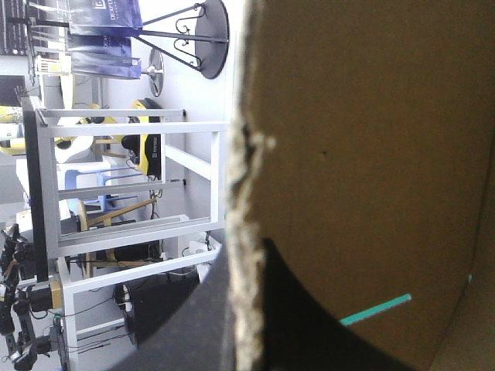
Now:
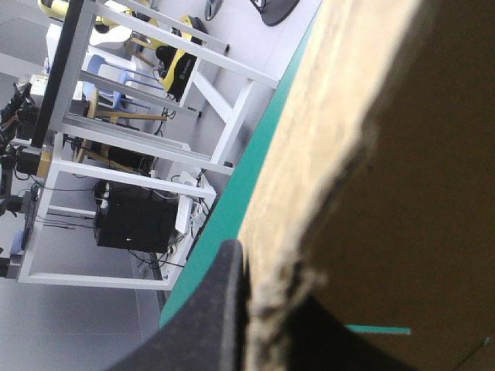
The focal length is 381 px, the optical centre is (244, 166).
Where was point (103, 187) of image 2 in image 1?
[121, 291]
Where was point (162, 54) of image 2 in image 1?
[128, 143]
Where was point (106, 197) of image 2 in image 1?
[127, 299]
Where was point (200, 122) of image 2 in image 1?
[188, 189]
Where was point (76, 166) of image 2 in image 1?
[88, 282]
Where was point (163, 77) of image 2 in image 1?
[138, 163]
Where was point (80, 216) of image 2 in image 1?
[110, 328]
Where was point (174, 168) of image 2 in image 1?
[181, 242]
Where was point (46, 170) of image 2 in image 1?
[61, 298]
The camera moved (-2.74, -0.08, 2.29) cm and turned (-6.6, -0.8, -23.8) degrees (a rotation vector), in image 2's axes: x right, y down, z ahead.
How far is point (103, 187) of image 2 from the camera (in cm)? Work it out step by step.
Same point in image 1: (121, 291)
Lens distortion: small
With the camera's turn undone = (121, 291) rotated by (6.6, 0.8, 23.8) degrees = (99, 188)
Disparity in x = 99 − 103 = -4 px, too small to triangulate
Estimated depth ≈ 233.3 cm
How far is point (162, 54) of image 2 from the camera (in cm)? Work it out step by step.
Same point in image 1: (128, 143)
Lens distortion: small
With the camera's turn undone = (128, 143) rotated by (6.6, 0.8, 23.8) degrees = (160, 55)
Disparity in x = 160 − 162 = -2 px, too small to triangulate
Estimated depth ≈ 347.3 cm
